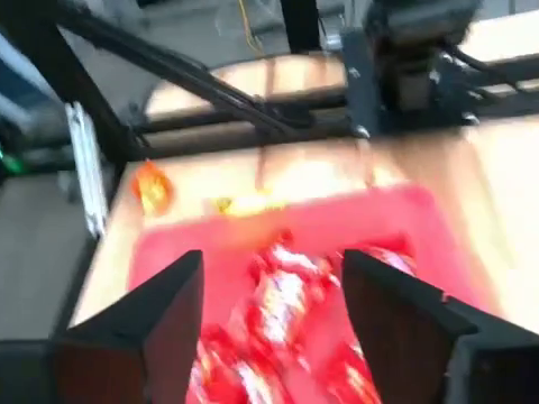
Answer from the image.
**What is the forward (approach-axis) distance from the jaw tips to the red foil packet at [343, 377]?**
Something like 4.0 in.

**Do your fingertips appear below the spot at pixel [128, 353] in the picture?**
No.

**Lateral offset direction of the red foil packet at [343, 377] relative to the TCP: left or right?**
Easy: right.

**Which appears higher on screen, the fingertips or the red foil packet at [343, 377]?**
In the image, the fingertips appear higher than the red foil packet at [343, 377].

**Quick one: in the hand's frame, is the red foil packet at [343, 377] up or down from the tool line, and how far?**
The gripper should go 6.0 in down.

